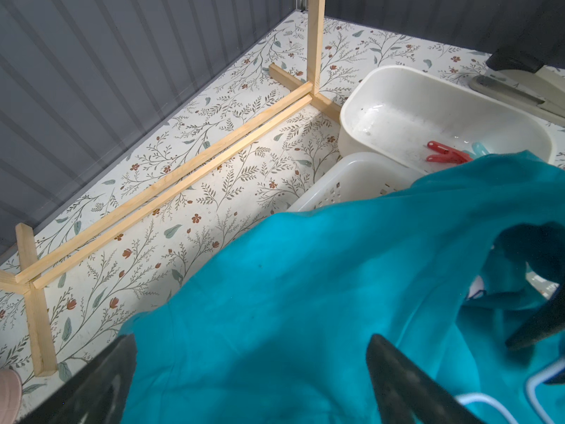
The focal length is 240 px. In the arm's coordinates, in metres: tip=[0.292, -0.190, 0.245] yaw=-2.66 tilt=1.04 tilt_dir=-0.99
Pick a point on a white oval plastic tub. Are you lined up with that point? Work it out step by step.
White oval plastic tub: at (386, 84)
Spot straight below the gripper: (262, 353)
Offset right in the image ≈ 0.203 m
Offset up in the image ≈ 0.364 m
Image right, in the arm's axes = (cos(yaw), sin(yaw)) = (cos(-2.66), sin(-2.66)) = (-0.886, -0.463)
Image up, in the arm's axes = (-sin(yaw), cos(yaw)) = (0.463, -0.886)
Move = offset right × image right + offset up × image up = 0.203 × (-0.886, -0.463) + 0.364 × (0.463, -0.886) = (-0.011, -0.416) m
Target = tip + move = (0.292, -0.190) + (-0.011, -0.416) = (0.281, -0.606) m
Distance to move = √((-0.011)² + (-0.416)²) = 0.416 m
Lined up (within 0.02 m)? 0.416 ≥ 0.02, so no
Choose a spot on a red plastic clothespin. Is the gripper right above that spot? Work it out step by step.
Red plastic clothespin: at (446, 154)
Spot straight below the gripper: (262, 353)
Offset right in the image ≈ 0.273 m
Offset up in the image ≈ 0.255 m
Image right, in the arm's axes = (cos(yaw), sin(yaw)) = (cos(-2.66), sin(-2.66)) = (-0.886, -0.463)
Image up, in the arm's axes = (-sin(yaw), cos(yaw)) = (0.463, -0.886)
Move = offset right × image right + offset up × image up = 0.273 × (-0.886, -0.463) + 0.255 × (0.463, -0.886) = (-0.124, -0.352) m
Target = tip + move = (0.292, -0.190) + (-0.124, -0.352) = (0.168, -0.542) m
Distance to move = √((-0.124)² + (-0.352)²) = 0.373 m
Lined up (within 0.02 m)? 0.373 ≥ 0.02, so no
